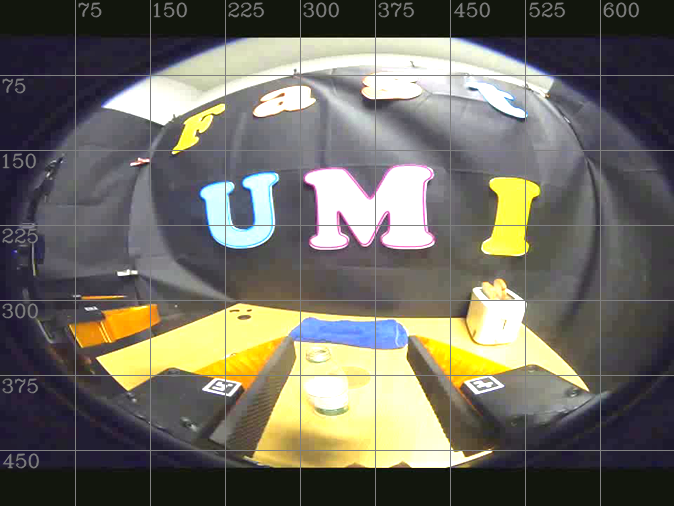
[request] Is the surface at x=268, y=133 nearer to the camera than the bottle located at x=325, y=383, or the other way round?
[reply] The bottle located at x=325, y=383.
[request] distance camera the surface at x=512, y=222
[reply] ~0.573 meters.
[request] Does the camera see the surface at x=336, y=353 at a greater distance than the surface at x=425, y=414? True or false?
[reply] True.
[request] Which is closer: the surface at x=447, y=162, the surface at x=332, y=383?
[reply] The surface at x=332, y=383.
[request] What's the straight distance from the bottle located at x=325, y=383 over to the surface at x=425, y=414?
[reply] ~0.236 meters.
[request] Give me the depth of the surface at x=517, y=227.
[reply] ~0.570 meters.
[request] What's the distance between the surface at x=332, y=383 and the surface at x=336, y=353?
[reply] ~0.340 meters.
